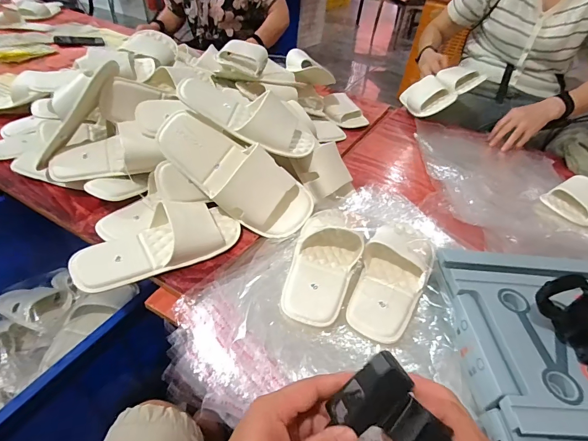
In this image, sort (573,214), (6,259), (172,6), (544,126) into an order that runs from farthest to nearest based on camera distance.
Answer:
(172,6), (544,126), (6,259), (573,214)

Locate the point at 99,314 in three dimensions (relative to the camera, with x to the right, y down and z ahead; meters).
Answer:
(-0.434, 0.211, 0.760)

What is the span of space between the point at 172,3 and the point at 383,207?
151.2 centimetres

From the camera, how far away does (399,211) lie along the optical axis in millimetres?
604

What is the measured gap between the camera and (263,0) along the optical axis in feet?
4.508

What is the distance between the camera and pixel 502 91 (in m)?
1.193

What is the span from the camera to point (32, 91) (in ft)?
2.688

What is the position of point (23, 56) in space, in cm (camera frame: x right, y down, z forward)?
(-91.2, -55.3, 114.5)

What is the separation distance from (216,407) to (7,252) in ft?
2.780

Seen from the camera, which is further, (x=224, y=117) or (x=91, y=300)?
(x=91, y=300)

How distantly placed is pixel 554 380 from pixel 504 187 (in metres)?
0.525

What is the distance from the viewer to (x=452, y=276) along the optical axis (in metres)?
0.480

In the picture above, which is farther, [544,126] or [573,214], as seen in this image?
[544,126]

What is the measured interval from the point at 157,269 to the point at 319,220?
0.262m

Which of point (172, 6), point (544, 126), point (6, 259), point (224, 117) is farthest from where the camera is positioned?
point (172, 6)

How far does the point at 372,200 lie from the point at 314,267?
19.2 cm

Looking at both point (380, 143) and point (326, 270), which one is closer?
point (326, 270)

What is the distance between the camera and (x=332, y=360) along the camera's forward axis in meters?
0.399

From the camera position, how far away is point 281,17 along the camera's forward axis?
134.8 cm

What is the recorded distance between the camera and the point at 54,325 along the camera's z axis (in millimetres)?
745

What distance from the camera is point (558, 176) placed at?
2.861ft

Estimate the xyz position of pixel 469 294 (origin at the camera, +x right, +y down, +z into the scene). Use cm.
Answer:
(23.7, 10.1, 46.7)

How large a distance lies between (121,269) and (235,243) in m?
0.174
